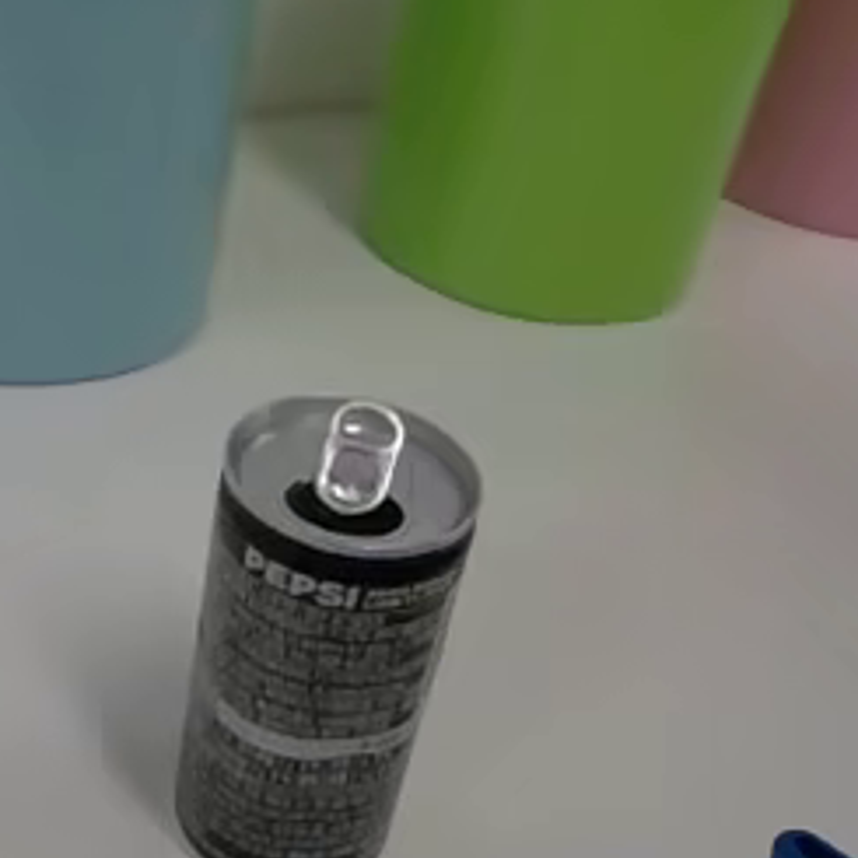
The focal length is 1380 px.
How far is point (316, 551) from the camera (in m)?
0.256
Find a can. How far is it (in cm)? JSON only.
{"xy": [337, 565], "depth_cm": 25.5}
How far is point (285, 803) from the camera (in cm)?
29.3
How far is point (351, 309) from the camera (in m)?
0.556
